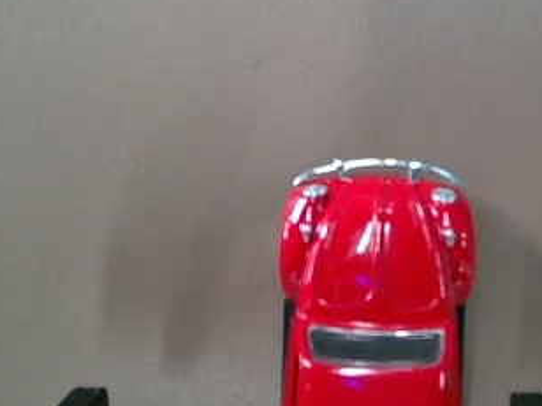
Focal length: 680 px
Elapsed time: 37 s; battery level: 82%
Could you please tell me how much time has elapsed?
The elapsed time is 37 seconds.
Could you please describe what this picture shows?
The picture shows a shiny red toy car with a silver bumper, seen from above on a plain greyish-brown surface, with dark gripper tips at the bottom edge.
please estimate depth for point (x=37, y=389)
(Unit: cm) Roughly is fine. Just the number.
19
Depth of the beetle @ (x=373, y=380) from the viewer? (Unit: cm) Roughly is fine. Just the number.
15
